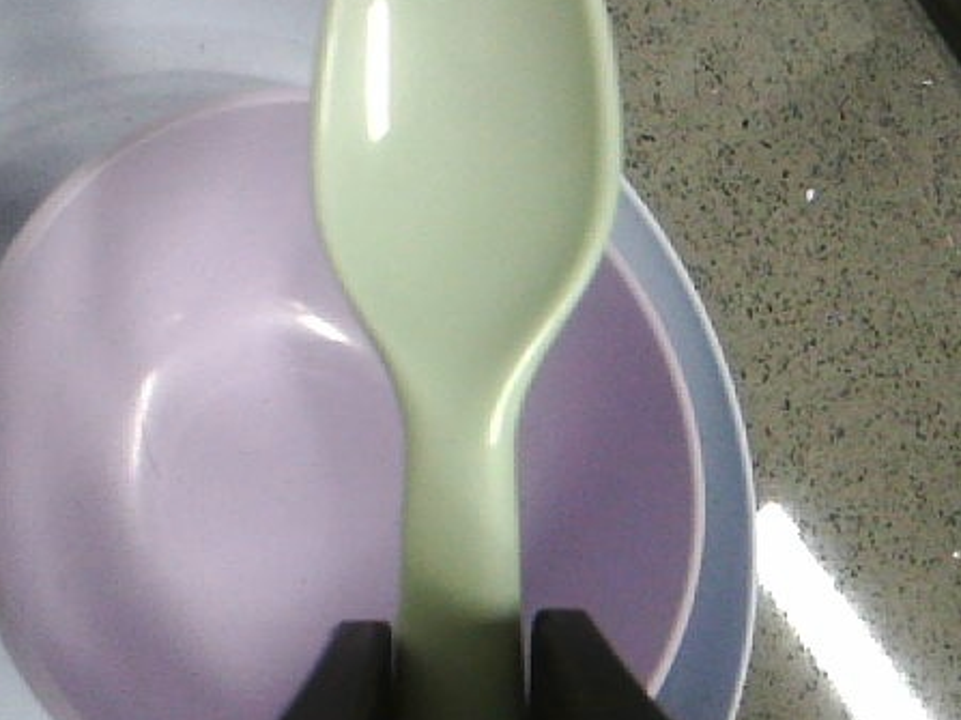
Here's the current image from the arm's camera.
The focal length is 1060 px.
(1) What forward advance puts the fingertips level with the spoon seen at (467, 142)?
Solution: About 1.2 in
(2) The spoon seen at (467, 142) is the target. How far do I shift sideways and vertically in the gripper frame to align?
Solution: Right: 0.1 in and up: 2.2 in
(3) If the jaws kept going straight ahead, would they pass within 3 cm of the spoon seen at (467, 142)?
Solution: No
